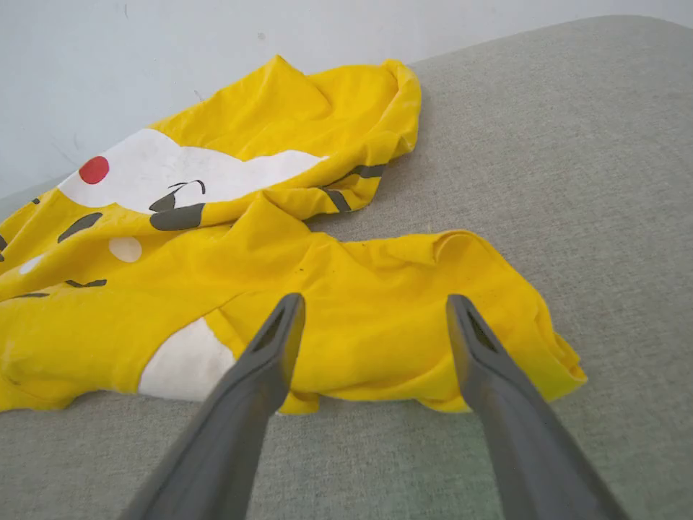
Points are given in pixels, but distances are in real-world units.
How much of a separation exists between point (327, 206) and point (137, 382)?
109mm

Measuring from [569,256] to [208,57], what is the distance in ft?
1.80

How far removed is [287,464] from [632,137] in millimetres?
232

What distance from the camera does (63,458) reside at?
15.8 centimetres

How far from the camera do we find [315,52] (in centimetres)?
50.6

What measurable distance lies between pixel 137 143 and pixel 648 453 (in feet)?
1.14

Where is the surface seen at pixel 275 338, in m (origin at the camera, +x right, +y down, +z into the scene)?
(-0.017, 0.019, 0.087)

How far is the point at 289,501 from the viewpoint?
0.12 meters

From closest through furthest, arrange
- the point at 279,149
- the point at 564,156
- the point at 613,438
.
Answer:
the point at 613,438 < the point at 564,156 < the point at 279,149

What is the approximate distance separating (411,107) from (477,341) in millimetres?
185

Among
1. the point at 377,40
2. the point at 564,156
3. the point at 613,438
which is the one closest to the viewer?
the point at 613,438

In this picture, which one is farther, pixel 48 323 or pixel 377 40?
pixel 377 40

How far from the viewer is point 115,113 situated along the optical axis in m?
0.57

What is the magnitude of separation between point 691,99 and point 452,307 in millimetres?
231

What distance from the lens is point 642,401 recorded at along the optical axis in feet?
0.35

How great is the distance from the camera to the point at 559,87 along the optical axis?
234 mm

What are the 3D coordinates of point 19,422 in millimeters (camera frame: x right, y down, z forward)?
(-155, 77, 174)

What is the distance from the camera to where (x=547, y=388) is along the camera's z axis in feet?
0.34

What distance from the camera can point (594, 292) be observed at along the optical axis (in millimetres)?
130

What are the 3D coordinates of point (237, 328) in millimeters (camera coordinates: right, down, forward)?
(-40, 26, 137)

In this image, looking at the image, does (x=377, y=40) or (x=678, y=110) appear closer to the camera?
(x=678, y=110)

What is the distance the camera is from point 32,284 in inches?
8.14

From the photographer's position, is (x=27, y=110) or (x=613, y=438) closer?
(x=613, y=438)
